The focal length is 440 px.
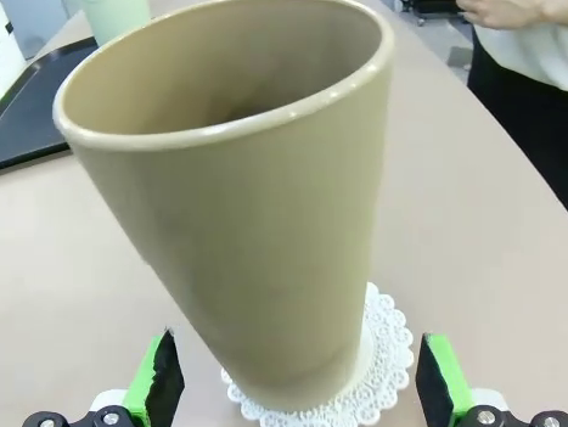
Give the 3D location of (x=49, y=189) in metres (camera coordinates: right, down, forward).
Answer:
(-0.208, -0.022, 0.353)

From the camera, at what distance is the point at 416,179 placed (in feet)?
0.954

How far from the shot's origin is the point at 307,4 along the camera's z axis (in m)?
0.123

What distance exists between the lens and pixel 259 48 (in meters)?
0.138

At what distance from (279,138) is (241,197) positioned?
15mm

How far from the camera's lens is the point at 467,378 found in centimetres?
18.7

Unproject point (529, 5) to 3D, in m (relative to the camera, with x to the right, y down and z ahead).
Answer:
(0.270, -0.231, 0.396)

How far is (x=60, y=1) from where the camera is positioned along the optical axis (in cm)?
329.0

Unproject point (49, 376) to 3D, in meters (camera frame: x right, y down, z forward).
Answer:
(-0.137, 0.094, 0.219)

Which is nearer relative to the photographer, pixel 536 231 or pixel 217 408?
pixel 217 408

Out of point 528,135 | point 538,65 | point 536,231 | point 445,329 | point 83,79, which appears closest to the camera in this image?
point 83,79

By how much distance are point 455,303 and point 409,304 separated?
2.5 centimetres

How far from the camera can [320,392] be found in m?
0.176

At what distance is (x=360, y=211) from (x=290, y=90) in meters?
0.058

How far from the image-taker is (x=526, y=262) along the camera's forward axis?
228 millimetres

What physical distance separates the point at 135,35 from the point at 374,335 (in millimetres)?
172

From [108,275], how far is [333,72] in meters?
0.207

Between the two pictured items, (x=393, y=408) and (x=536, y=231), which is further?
(x=536, y=231)

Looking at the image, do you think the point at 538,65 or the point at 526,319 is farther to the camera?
the point at 538,65

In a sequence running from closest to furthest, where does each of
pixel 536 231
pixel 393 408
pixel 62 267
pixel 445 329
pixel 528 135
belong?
pixel 393 408, pixel 445 329, pixel 536 231, pixel 62 267, pixel 528 135

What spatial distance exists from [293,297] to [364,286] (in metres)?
0.041

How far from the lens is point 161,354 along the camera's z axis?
0.124m

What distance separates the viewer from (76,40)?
68.5cm
